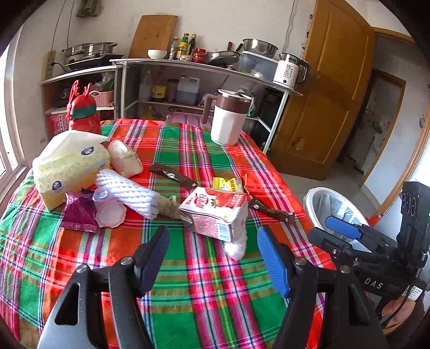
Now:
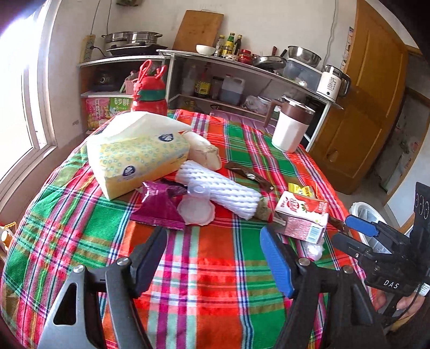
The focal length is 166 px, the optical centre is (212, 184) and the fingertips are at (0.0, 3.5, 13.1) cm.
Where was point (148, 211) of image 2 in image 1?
[69, 218]
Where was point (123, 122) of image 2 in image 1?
[56, 142]
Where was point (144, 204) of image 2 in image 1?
[65, 212]
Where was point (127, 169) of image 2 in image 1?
[55, 184]
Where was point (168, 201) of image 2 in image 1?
[80, 207]
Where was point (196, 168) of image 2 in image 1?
[107, 175]
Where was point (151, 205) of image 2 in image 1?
[70, 212]
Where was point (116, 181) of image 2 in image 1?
[50, 195]
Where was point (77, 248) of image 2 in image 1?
[28, 252]
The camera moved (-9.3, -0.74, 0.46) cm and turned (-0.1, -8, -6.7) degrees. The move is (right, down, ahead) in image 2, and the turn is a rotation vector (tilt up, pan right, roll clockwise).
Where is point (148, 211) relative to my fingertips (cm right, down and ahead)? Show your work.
Match in image 1: (69, 218)
Lens distortion: too large to triangulate
Depth by eye ~ 17.0 cm
Right of the camera ~ -7.0 cm
Down from the camera ~ 3.0 cm
Offset = (right, down, depth) - fingertips = (-7.0, 3.0, 17.0) - (0.0, 3.5, 13.1) = (-7.0, -0.5, 3.9) cm
Would closing now pinch that exact spot? no
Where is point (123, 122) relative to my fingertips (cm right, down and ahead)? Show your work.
Match in image 1: (56, 142)
Lens distortion: too large to triangulate
Depth by eye ~ 19.7 cm
Right of the camera ~ -12.5 cm
Down from the camera ~ -8.8 cm
Offset = (right, down, depth) - fingertips = (-12.5, -8.8, 19.7) - (0.0, 3.5, 13.1) = (-12.5, -12.3, 6.6) cm
Would closing now pinch that exact spot? no
